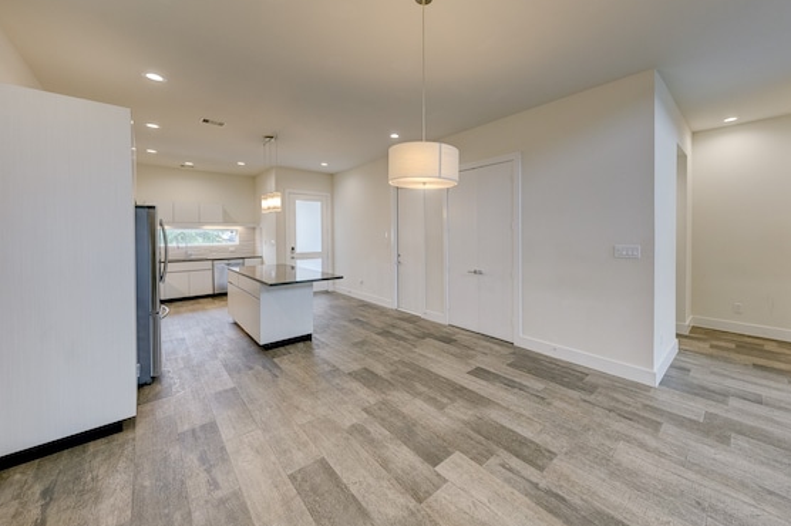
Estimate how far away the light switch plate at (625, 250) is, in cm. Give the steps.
Edges: (613, 251), (641, 251)
True size ≈ 26.7 cm
Apparent size = 641 − 613 = 28 px
Focal length ≈ 310 px
Distance = focal length × true size / apparent size = 310 × 26.7 / 28 = 295.6 cm
